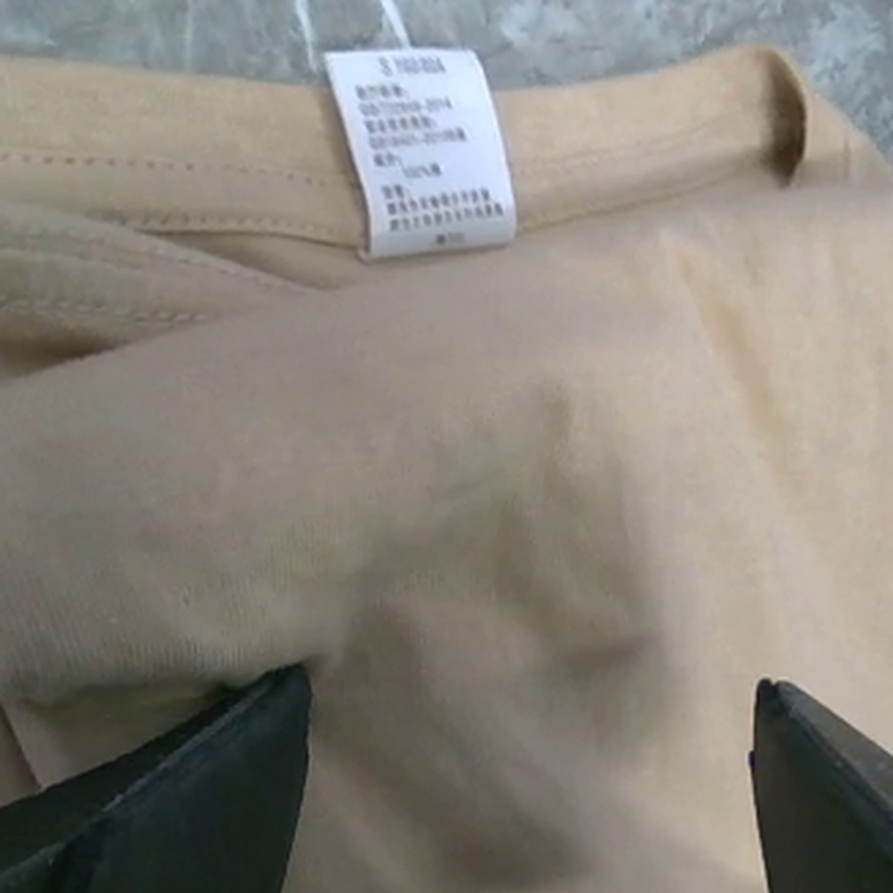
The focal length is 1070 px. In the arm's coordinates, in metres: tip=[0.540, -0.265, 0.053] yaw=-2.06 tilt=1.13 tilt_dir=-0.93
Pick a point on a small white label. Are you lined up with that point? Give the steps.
Small white label: pixel (416, 107)
Spot straight below the gripper: (485, 696)
Error right in the image ≈ -0.008 m
Error up in the image ≈ 0.090 m
Image right, in the arm's axes = (cos(yaw), sin(yaw)) = (cos(-2.06), sin(-2.06)) = (-0.470, -0.883)
Image up, in the arm's axes = (-sin(yaw), cos(yaw)) = (0.883, -0.470)
Move = error right × image right + error up × image up = -0.008 × (-0.470, -0.883) + 0.090 × (0.883, -0.470) = (0.083, -0.035) m
New position = tip + move = (0.540, -0.265) + (0.083, -0.035) = (0.623, -0.300) m
Distance to move = √(0.083² + (-0.035)²) = 0.090 m
Lined up (within 0.02 m)? 0.090 ≥ 0.02, so no
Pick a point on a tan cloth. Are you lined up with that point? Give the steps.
Tan cloth: pixel (634, 462)
Spot straight below the gripper: (485, 696)
Error right in the image ≈ 0.018 m
Error up in the image ≈ 0.034 m
Image right, in the arm's axes = (cos(yaw), sin(yaw)) = (cos(-2.06), sin(-2.06)) = (-0.470, -0.883)
Image up, in the arm's axes = (-sin(yaw), cos(yaw)) = (0.883, -0.470)
Move = error right × image right + error up × image up = 0.018 × (-0.470, -0.883) + 0.034 × (0.883, -0.470) = (0.022, -0.032) m
New position = tip + move = (0.540, -0.265) + (0.022, -0.032) = (0.562, -0.297) m
Distance to move = √(0.022² + (-0.032)²) = 0.039 m
Lined up (within 0.02 m)? 0.039 ≥ 0.02, so no
